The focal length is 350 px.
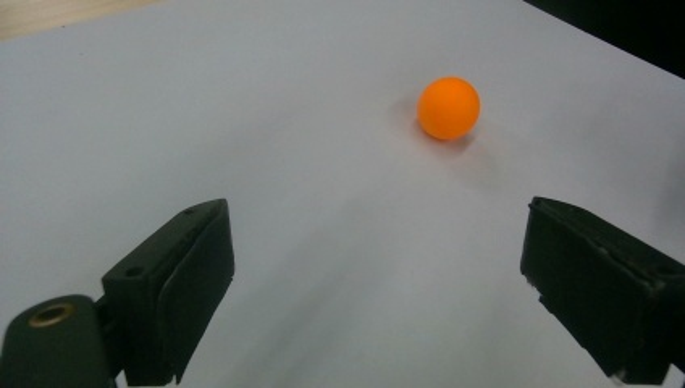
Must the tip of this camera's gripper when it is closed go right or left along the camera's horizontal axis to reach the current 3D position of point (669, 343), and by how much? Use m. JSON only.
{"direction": "right", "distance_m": 0.039}

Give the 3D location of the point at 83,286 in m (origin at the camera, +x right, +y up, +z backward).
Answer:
(-0.114, -0.041, -0.153)

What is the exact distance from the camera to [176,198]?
0.606 feet

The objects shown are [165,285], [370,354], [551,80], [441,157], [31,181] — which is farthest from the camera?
[551,80]

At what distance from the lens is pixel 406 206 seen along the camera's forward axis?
0.204 m

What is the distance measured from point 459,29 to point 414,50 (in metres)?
0.069

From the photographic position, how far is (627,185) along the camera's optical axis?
0.241m

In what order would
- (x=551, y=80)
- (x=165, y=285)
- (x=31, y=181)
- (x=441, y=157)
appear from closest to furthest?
(x=165, y=285), (x=31, y=181), (x=441, y=157), (x=551, y=80)

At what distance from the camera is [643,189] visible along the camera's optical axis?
0.241 meters

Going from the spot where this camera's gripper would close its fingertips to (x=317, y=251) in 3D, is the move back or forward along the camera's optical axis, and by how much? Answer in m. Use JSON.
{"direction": "forward", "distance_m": 0.066}

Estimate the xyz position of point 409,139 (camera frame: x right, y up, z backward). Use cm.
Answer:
(4.5, 3.7, -23.6)

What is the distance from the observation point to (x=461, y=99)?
21.3 cm

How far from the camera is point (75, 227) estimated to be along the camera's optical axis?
168 mm

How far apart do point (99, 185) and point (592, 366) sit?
26.1cm

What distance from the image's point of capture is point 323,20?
0.308m

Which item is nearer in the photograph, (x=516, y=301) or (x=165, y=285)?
(x=165, y=285)

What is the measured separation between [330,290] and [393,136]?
0.115 metres

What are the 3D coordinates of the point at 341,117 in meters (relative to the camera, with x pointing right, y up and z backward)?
(-0.001, 0.052, -0.239)

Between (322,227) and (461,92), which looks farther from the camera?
(461,92)

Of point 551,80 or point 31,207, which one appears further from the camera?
point 551,80

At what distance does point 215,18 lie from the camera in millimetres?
283

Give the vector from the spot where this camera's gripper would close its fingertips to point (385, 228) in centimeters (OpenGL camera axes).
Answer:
(1.4, -1.1, -7.9)

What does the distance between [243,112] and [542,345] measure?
0.699ft

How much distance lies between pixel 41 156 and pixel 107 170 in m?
0.036

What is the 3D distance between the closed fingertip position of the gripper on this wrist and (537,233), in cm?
5.0

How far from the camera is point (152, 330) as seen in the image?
64 mm

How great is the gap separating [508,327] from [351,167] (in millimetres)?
119
